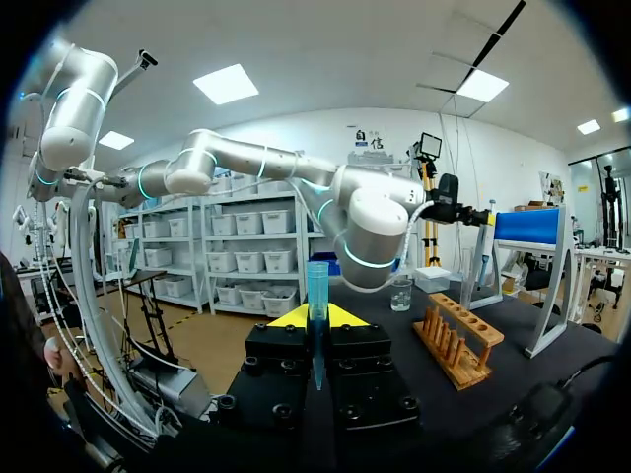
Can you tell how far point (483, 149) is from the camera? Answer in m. about 2.313 m
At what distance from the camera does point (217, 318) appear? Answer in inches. about 79.9 in
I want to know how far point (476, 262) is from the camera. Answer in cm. about 44.4 cm
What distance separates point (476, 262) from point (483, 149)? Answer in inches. about 123.7 in
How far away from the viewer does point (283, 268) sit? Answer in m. about 2.097 m
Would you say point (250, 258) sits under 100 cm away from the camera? nope
